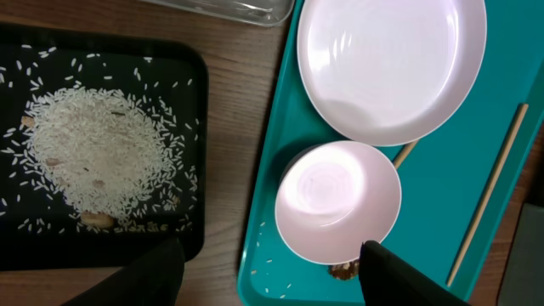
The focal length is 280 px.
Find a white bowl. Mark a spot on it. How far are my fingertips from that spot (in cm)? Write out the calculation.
Where the fingertips would meet: at (270, 251), depth ≈ 9.5 cm
White bowl: at (338, 192), depth ≈ 29.3 cm
Forward = object depth - fingertip depth = 29.3 - 9.5 = 19.8 cm
Right of the fingertips ≈ 7.1 cm
Down from the fingertips ≈ 0.7 cm
Straight-line distance = √(forward² + right² + down²) = √(19.8² + 7.1² + 0.7²) = 21.0 cm
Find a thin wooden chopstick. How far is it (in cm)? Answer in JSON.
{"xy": [522, 110], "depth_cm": 30.8}
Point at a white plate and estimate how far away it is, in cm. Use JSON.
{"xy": [392, 51], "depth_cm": 26.7}
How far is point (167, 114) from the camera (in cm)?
24.6
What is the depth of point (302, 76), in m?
0.24
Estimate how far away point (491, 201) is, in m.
0.33
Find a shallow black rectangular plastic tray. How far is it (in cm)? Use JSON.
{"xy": [48, 250], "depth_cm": 24.8}
